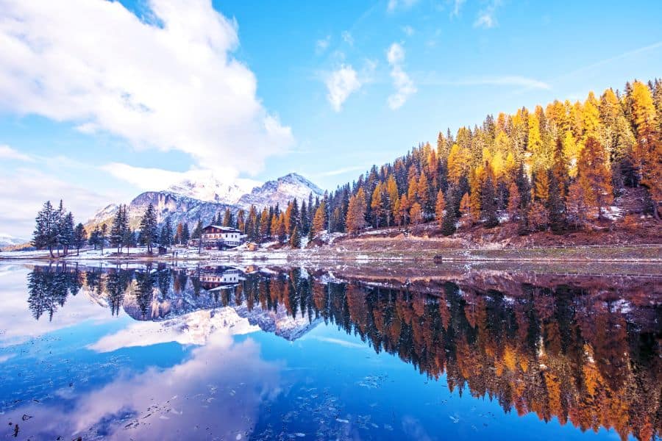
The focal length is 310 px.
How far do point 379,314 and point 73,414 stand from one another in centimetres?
1565

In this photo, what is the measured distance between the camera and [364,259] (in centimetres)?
6875

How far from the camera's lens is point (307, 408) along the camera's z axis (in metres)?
9.07

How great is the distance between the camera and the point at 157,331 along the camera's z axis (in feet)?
58.2

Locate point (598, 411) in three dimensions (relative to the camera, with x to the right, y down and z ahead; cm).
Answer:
(745, 534, 862)

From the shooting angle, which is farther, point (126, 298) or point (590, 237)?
point (590, 237)

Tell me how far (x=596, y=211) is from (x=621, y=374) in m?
57.8

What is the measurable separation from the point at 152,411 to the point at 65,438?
1900mm

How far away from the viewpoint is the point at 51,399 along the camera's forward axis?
30.5 feet

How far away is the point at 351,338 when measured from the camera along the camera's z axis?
16.7 metres

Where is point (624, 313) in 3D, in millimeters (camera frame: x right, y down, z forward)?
(17718, 5625, 18719)

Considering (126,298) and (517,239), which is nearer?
(126,298)

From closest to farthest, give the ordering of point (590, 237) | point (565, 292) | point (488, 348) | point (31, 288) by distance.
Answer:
point (488, 348)
point (565, 292)
point (31, 288)
point (590, 237)

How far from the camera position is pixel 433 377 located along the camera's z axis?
1136cm

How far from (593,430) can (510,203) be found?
66456mm

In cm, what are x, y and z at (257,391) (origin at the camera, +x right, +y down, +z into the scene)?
(-239, 558, 1011)

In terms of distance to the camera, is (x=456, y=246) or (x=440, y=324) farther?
(x=456, y=246)

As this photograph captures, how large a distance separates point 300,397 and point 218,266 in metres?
66.2

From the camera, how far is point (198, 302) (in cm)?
2677

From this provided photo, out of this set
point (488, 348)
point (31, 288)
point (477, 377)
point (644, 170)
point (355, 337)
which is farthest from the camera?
point (644, 170)

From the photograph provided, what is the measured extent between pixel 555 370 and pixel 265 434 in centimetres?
1027

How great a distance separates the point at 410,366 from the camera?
12.5m

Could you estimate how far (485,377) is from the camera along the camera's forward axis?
1083 centimetres
